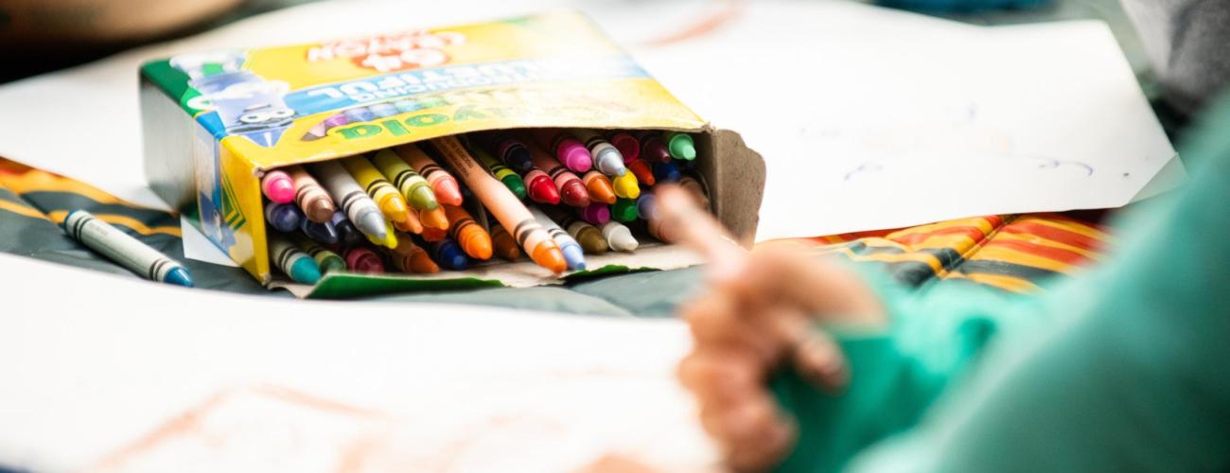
Q1. Planning a pinch grasp on the crayon seen at (503, 205): how wide is it? Tell me briefly.
A1. Best guess: 8 millimeters.

Q2. Give me a length estimate for the yellow crayon box seen at (411, 105). Tell me briefly.
A2. 172 millimeters, roughly.

Q3. width of the turquoise crayon seen at (124, 248)? Tell me briefly.
A3. roughly 8 millimeters

